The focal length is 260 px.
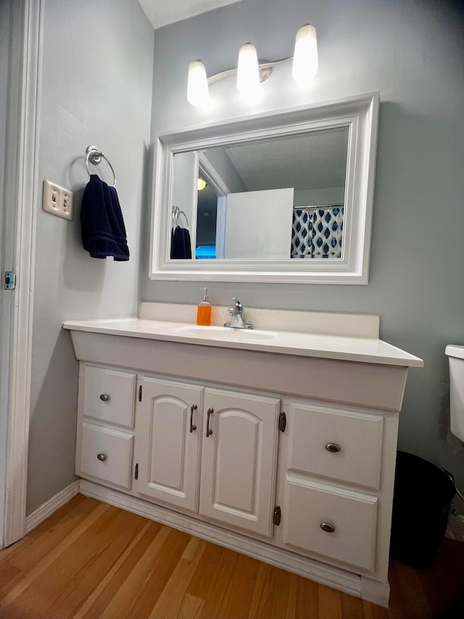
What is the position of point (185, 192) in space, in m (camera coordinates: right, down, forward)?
(-0.25, -0.64, 1.45)

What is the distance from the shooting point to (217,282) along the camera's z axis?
135 cm

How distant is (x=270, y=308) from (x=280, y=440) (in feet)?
1.96

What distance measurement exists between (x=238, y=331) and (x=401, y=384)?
0.67 m

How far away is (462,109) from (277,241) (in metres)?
0.85

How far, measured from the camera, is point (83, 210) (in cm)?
108

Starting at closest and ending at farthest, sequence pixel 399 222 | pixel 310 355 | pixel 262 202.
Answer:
pixel 310 355, pixel 399 222, pixel 262 202

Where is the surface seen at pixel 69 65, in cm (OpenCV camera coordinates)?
(-63, -95, 103)

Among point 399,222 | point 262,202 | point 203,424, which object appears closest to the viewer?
point 203,424

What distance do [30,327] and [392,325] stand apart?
1.39m

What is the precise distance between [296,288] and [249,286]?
227 millimetres

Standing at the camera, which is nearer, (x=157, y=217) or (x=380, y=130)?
(x=380, y=130)

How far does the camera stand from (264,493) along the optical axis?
0.85 m

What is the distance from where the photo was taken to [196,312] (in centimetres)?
136

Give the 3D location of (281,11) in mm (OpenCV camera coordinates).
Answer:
(234, -1406, 1243)

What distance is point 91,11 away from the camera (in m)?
1.10

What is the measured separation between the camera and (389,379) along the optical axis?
2.31 ft

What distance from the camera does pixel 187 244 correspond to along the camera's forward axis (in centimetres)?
143

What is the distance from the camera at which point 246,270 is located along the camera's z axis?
1.31 m

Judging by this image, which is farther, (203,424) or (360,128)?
(360,128)

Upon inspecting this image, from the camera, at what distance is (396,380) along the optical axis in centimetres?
70

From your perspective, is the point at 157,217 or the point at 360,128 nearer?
the point at 360,128

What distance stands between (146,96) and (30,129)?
2.70ft
